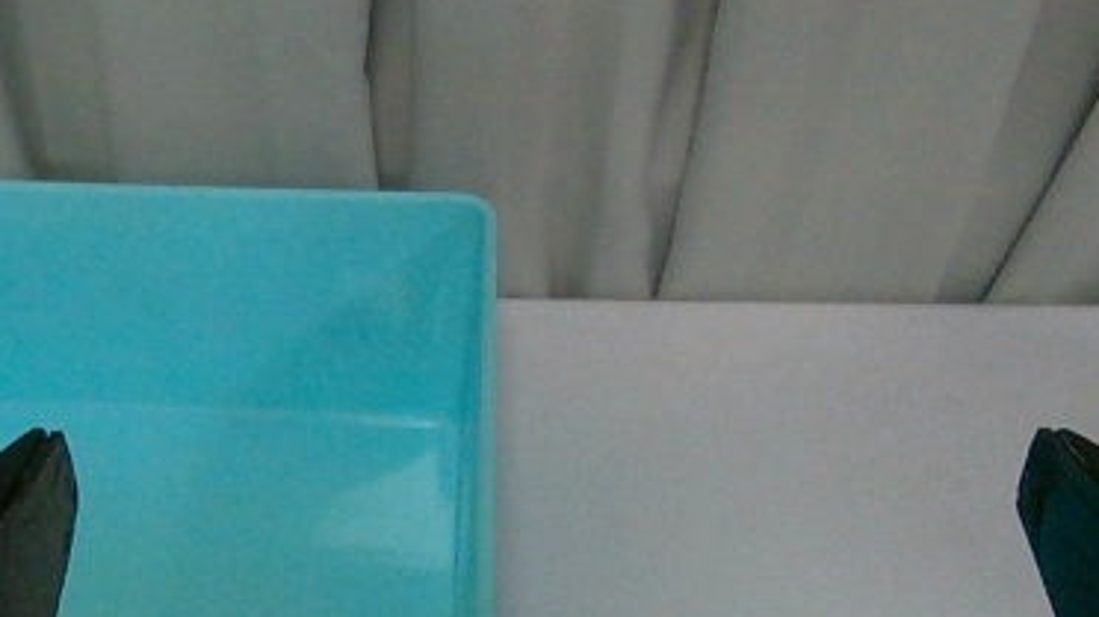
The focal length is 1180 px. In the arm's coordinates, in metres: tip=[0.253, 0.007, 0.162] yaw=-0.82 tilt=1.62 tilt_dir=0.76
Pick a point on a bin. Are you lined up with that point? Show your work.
Bin: pixel (190, 438)
Spot straight below the gripper: below the picture
Error right in the picture ≈ -0.097 m
Error up in the picture ≈ 0.290 m
Picture right, in the arm's axes = (cos(yaw), sin(yaw)) = (cos(-0.82), sin(-0.82)) = (0.682, -0.731)
Picture up, in the arm's axes = (-sin(yaw), cos(yaw)) = (0.731, 0.682)
Move = error right × picture right + error up × picture up = -0.097 × (0.682, -0.731) + 0.290 × (0.731, 0.682) = (0.146, 0.269) m
Target = tip + move = (0.253, 0.007) + (0.146, 0.269) = (0.399, 0.276) m
Distance to move = √(0.146² + 0.269²) = 0.306 m
Lined up (within 0.02 m)? 0.306 ≥ 0.02, so no
